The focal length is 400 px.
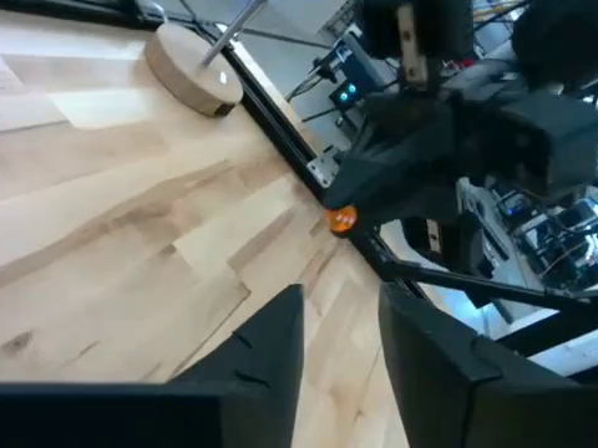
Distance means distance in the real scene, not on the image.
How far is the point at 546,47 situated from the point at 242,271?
1.057ft

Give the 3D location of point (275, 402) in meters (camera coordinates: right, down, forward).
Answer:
(-0.004, 0.027, 0.061)

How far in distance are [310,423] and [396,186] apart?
0.842ft

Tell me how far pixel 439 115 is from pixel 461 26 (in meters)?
0.044

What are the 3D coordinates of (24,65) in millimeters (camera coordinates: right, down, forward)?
(-248, -143, 367)

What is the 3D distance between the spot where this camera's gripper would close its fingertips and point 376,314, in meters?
0.507

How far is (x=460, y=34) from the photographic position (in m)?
0.202

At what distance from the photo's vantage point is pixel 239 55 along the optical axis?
2.484 feet

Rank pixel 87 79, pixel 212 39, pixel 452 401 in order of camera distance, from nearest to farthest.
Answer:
1. pixel 452 401
2. pixel 87 79
3. pixel 212 39

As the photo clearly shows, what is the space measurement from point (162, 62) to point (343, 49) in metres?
0.600

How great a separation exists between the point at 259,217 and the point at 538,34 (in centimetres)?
35.0

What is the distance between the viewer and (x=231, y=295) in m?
0.396

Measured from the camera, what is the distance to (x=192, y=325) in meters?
0.342

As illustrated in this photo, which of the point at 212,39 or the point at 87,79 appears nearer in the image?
the point at 87,79

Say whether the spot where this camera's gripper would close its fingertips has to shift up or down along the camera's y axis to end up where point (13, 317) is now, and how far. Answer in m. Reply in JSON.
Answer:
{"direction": "down", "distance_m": 0.037}

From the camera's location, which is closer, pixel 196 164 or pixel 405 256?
pixel 196 164

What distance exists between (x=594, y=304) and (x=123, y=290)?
0.623m

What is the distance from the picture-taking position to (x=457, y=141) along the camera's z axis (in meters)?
0.235

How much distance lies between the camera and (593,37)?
21.7cm

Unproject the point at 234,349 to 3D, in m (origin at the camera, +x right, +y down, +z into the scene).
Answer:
(-0.011, 0.021, 0.069)

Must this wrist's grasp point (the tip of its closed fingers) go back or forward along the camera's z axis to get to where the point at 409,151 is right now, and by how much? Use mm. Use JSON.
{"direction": "forward", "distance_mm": 111}

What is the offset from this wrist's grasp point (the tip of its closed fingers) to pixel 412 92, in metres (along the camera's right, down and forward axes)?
(0.052, -0.094, 0.116)

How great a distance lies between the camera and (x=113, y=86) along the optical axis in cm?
44.3

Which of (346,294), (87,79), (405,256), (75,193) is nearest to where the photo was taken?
(75,193)

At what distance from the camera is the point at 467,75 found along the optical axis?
9.92 inches

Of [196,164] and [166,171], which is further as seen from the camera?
[196,164]

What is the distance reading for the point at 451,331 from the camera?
75 millimetres
